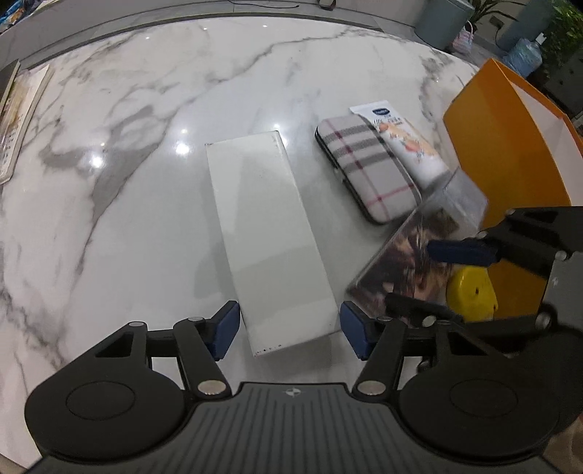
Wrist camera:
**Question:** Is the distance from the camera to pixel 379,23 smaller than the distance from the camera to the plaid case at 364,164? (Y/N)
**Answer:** N

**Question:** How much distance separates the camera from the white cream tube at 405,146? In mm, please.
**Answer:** 226 mm, roughly.

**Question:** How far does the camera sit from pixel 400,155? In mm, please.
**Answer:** About 228 mm from the camera.

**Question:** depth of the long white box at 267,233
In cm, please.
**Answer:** Maybe 16.2 cm.

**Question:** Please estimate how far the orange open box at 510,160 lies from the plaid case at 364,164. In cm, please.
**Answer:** Approximately 14.9 cm.

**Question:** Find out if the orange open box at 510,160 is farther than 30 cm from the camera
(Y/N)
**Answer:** N

